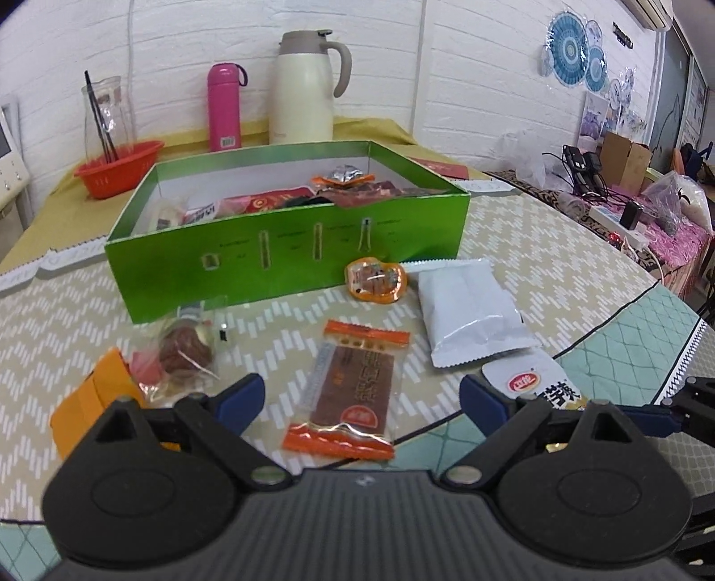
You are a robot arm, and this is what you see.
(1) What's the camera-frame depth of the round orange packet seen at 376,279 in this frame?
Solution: About 24.6 centimeters.
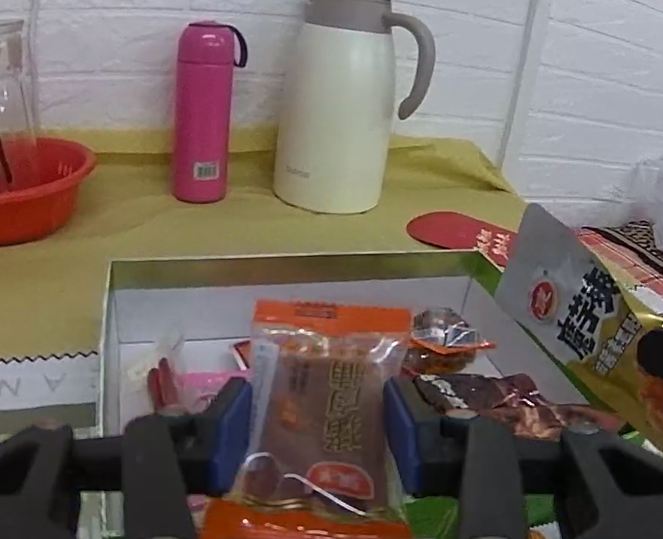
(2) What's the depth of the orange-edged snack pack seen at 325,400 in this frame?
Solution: About 15.6 centimeters.
